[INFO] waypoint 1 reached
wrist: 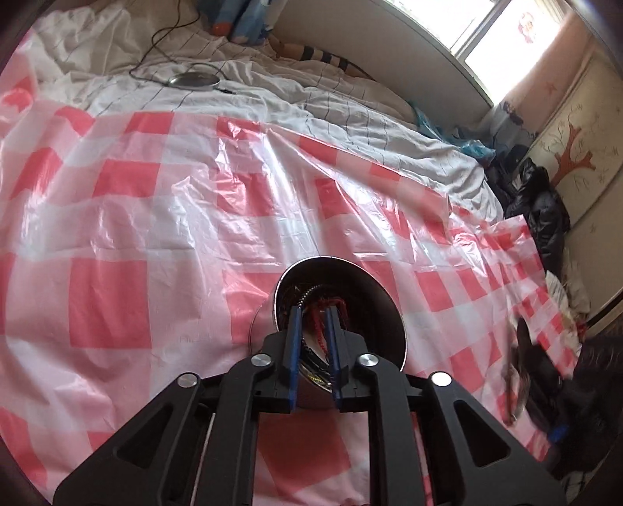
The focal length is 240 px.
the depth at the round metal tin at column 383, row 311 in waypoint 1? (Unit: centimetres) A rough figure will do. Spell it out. Seventeen centimetres
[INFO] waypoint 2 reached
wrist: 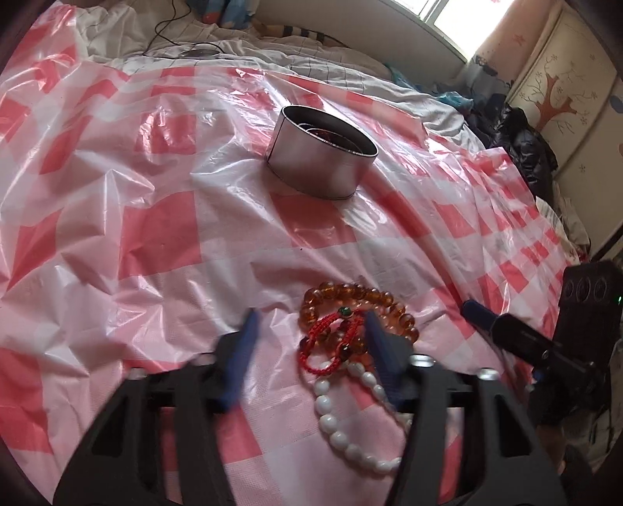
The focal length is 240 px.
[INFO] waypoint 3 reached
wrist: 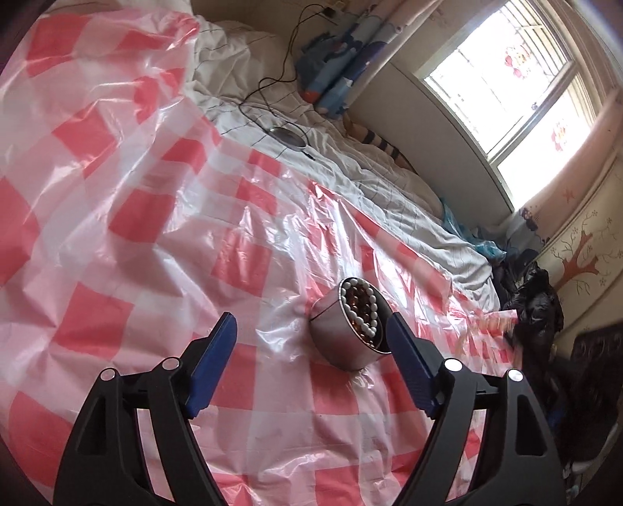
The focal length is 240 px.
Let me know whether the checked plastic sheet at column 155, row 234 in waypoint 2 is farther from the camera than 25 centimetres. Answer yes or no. No
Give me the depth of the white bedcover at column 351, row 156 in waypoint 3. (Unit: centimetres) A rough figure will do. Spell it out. Seventy-eight centimetres
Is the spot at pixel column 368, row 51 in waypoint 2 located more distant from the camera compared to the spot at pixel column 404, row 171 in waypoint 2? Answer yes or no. Yes
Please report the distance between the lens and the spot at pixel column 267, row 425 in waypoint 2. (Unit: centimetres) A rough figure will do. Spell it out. Nine centimetres
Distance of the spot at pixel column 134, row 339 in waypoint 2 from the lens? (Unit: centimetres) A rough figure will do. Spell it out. Nine centimetres
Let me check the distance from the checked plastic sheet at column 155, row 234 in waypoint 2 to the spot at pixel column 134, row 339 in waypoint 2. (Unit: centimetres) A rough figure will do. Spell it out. Seven centimetres
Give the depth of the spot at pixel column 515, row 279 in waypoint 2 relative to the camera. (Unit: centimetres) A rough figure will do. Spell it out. Twenty-seven centimetres
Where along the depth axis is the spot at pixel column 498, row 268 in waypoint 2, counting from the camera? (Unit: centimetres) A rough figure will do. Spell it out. Twenty-eight centimetres
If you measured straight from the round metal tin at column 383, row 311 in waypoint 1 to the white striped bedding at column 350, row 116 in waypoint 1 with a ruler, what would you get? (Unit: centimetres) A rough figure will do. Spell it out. Fifty-five centimetres
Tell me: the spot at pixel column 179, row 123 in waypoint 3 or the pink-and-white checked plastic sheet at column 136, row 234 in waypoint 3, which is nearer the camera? The pink-and-white checked plastic sheet at column 136, row 234 in waypoint 3
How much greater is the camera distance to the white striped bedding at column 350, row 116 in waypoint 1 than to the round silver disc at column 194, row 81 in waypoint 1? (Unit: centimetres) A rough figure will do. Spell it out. Twenty centimetres
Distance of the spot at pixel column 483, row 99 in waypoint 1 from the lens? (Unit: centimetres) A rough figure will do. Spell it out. Ninety-three centimetres
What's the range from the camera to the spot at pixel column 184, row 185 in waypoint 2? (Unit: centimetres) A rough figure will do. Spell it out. Fifteen centimetres
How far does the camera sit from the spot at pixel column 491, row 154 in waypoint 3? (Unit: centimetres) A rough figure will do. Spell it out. One hundred fifteen centimetres
